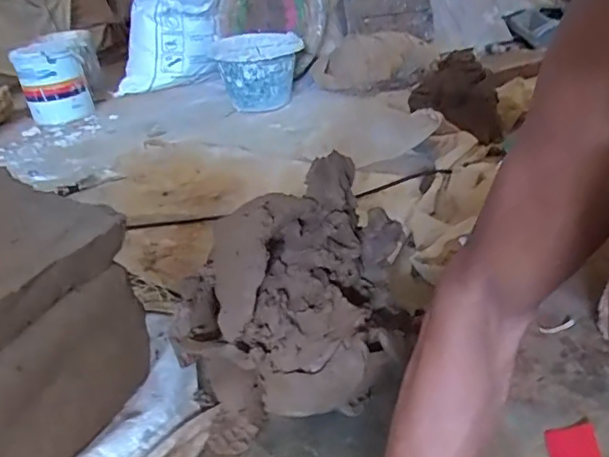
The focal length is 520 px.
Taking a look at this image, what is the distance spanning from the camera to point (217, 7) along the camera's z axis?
153.6 centimetres

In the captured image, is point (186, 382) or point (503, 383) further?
point (186, 382)

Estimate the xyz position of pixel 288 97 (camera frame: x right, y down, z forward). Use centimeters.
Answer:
(-4.3, -34.7, 139.5)

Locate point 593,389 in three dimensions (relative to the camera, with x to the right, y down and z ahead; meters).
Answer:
(0.319, 0.177, 0.579)

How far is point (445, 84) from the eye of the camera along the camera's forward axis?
1.06 metres

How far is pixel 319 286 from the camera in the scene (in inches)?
21.74

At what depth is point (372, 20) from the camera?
156.3 cm

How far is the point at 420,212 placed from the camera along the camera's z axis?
0.89m

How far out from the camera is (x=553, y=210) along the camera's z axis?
29.7 cm

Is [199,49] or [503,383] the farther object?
[199,49]

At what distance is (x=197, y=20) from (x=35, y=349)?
1291mm

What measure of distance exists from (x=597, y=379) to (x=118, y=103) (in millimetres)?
1461

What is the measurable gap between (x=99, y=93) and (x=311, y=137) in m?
0.78

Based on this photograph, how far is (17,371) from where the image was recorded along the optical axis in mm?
438

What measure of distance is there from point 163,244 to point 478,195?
1.699ft

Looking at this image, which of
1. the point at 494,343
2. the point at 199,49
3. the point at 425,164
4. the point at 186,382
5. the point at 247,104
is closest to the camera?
the point at 494,343

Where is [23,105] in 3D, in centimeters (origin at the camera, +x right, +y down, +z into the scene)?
(-86.8, -37.8, 161.7)

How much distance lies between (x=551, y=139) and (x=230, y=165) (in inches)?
35.07

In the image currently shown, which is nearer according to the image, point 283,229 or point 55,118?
point 283,229

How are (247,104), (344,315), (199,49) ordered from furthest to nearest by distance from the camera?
1. (199,49)
2. (247,104)
3. (344,315)

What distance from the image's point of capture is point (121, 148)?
4.163 feet

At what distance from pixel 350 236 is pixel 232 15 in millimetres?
1182

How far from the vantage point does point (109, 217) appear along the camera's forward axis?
517mm
